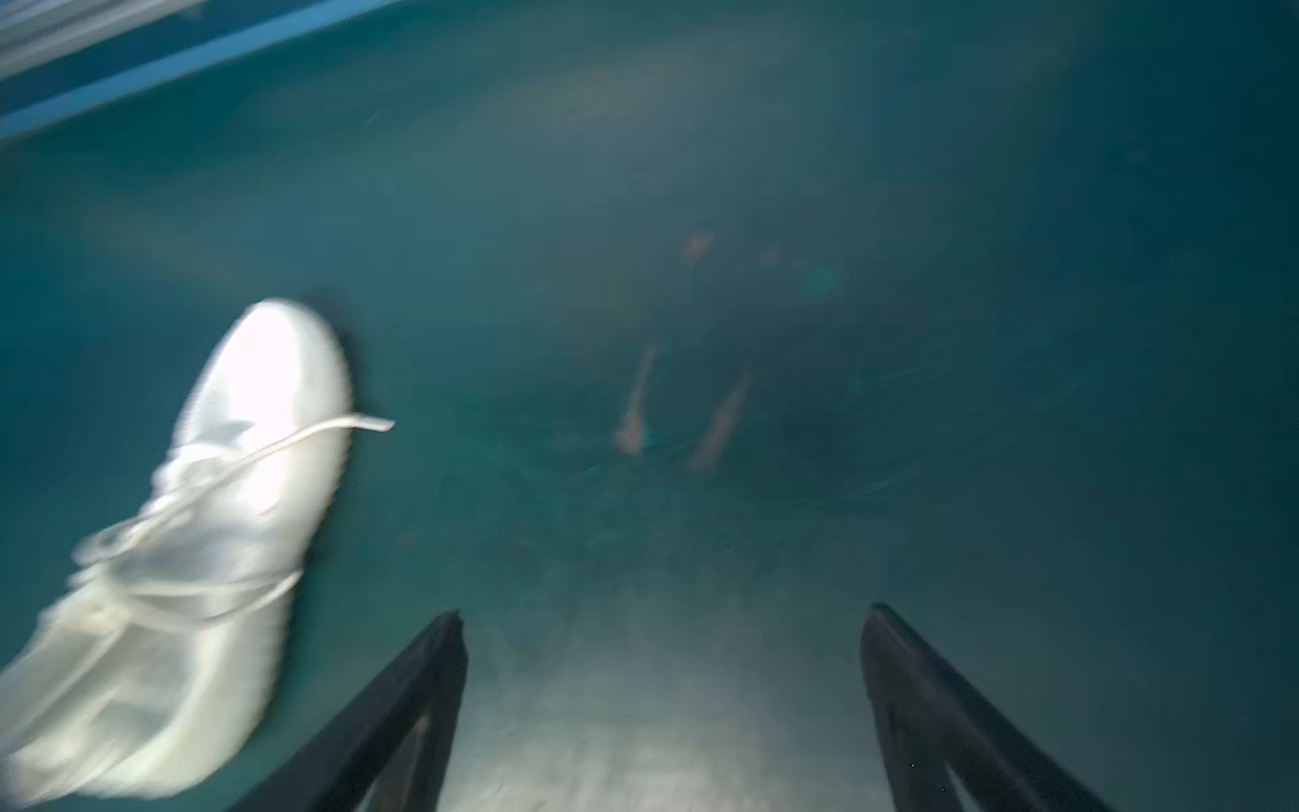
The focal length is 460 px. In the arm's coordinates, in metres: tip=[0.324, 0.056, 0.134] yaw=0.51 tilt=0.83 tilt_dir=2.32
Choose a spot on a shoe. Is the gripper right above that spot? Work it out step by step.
Shoe: pixel (137, 686)
Spot straight below the gripper: (718, 582)
Gap right in the image ≈ -0.256 m
Gap up in the image ≈ -0.040 m
Image right, in the arm's axes = (cos(yaw), sin(yaw)) = (cos(0.51), sin(0.51)) = (0.873, 0.488)
Image up, in the arm's axes = (-sin(yaw), cos(yaw)) = (-0.488, 0.873)
Move = gap right * image right + gap up * image up = -0.256 * (0.873, 0.488) + (-0.040) * (-0.488, 0.873) = (-0.204, -0.160) m
Target = tip + move = (0.324, 0.056) + (-0.204, -0.160) = (0.120, -0.104) m
Distance to move = sqrt((-0.204)^2 + (-0.160)^2) = 0.259 m
Lined up (within 0.02 m)? 0.259 >= 0.02, so no
